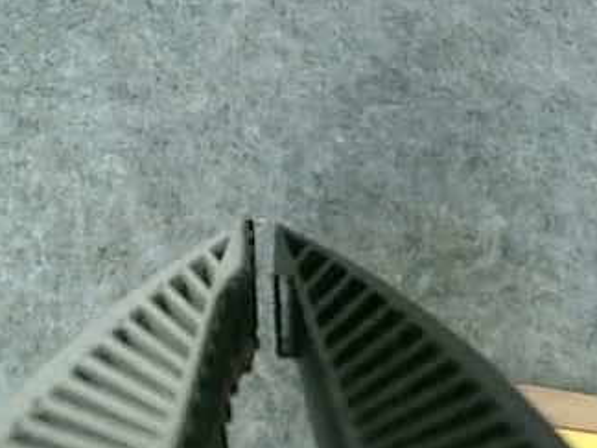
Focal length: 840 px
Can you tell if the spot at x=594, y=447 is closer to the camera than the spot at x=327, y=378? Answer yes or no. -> No.
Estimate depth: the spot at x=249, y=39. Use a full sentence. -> From the viewpoint of this photo, the spot at x=249, y=39 is 0.204 m away.
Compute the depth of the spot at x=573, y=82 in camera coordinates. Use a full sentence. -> The distance from the camera to the spot at x=573, y=82 comes out to 0.217 m.
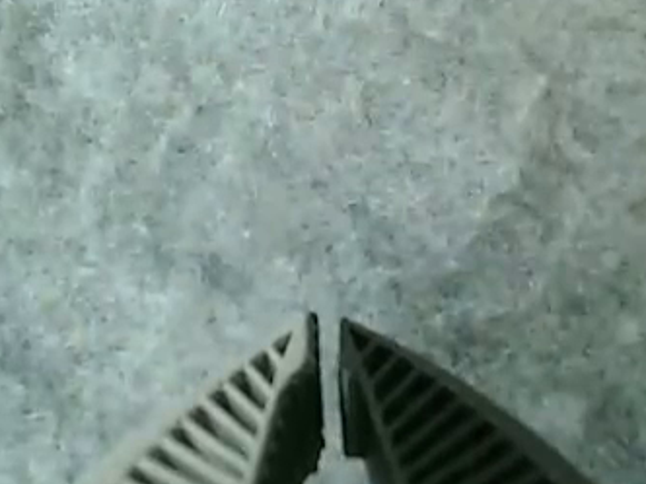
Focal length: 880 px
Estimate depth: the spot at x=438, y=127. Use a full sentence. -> From the viewpoint of this photo, the spot at x=438, y=127 is 0.156 m away.
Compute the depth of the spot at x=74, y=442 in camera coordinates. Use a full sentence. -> The distance from the camera to the spot at x=74, y=442 comes out to 0.154 m.
